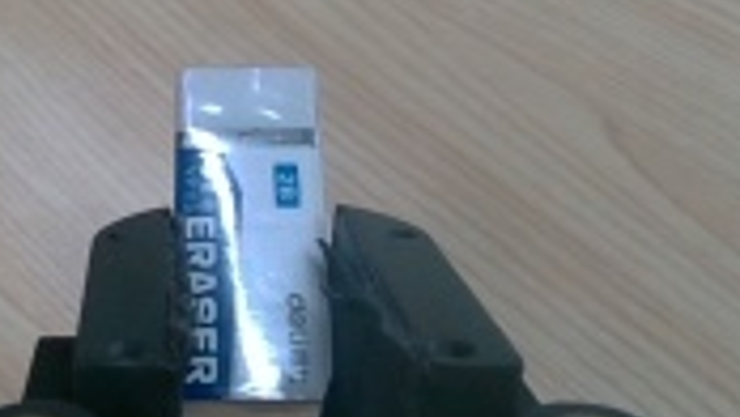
Tell me the distance from the camera to the eraser at pixel x=253, y=236. A rough figure will do. Tell me briefly.
The camera is 96 millimetres from the eraser at pixel x=253, y=236.
How far away does the point at x=461, y=253 sit from the point where this was shot? A rough figure will do. Tell me briefly.
Approximately 167 millimetres.
Give me the range from the camera to the point at x=108, y=19. A rough figure will do. Tell me briefly.
The camera is 186 millimetres from the point at x=108, y=19.
Let me know the depth of the point at x=138, y=202. A rough figure will do. Tell me briefly.
The depth is 166 millimetres.
How far from the camera would you say the point at x=614, y=95 is? A rough figure will do. Tell me briefly.
It's roughly 187 millimetres from the lens.
how far apart the eraser at pixel x=253, y=236 and the point at x=686, y=87
A rough figure will do. Tell me briefly.
I get 119 millimetres.
